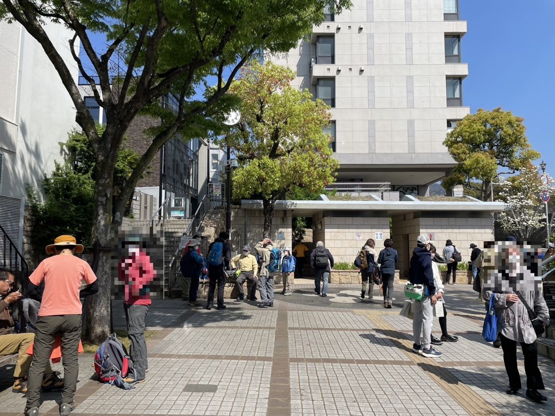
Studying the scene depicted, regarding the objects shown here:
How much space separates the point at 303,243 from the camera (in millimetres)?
20750

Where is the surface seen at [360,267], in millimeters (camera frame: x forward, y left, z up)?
(10922, -2307, -1652)

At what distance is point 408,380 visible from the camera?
16.3ft

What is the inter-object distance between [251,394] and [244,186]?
10.7m

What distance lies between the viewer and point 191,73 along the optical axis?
7379 mm

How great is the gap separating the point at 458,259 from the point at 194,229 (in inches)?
409

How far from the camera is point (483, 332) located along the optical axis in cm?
462

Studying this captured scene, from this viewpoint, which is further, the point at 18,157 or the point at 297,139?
the point at 297,139

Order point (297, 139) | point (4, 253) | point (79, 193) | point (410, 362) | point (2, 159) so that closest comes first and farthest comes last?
point (410, 362)
point (4, 253)
point (2, 159)
point (79, 193)
point (297, 139)

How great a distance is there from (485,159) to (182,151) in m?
17.6

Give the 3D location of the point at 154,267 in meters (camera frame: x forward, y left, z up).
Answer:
(4.97, 1.55, -0.76)

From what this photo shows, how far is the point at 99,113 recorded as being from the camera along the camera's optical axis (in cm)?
2059

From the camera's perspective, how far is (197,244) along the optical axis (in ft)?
32.9

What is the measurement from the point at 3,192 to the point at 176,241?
217 inches

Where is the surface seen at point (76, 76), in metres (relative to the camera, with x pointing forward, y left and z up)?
(16.11, 8.26, 5.39)

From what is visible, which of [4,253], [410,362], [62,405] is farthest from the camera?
[4,253]

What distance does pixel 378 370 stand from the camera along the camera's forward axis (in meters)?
5.31

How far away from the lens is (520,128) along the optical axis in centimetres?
2253

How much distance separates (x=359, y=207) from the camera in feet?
56.3

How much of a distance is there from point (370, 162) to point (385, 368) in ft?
75.4

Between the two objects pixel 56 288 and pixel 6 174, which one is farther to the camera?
pixel 6 174

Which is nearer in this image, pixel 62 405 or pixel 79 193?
pixel 62 405

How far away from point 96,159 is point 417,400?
5.87m
